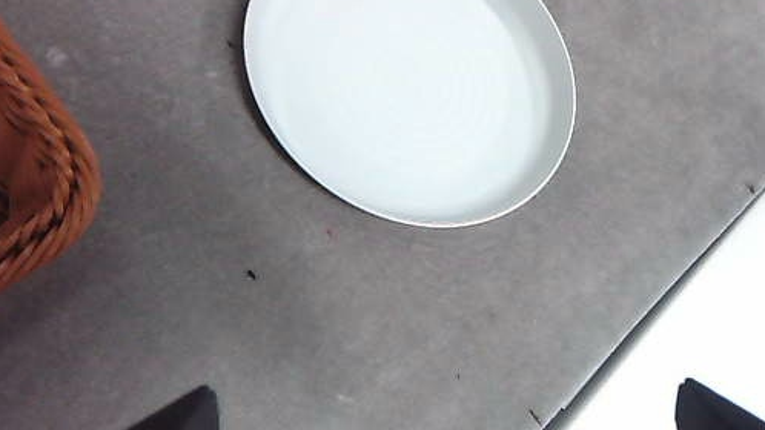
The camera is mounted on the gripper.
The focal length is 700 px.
Find the left/right offset of the empty white plate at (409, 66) relative to the tips of the gripper.

2.4 centimeters left

From the end effector's own viewpoint, up or down to point at the empty white plate?

Up

Determine if the end effector, advanced 20 centimeters along its pointing direction, would still be short of the empty white plate. True or false?

True

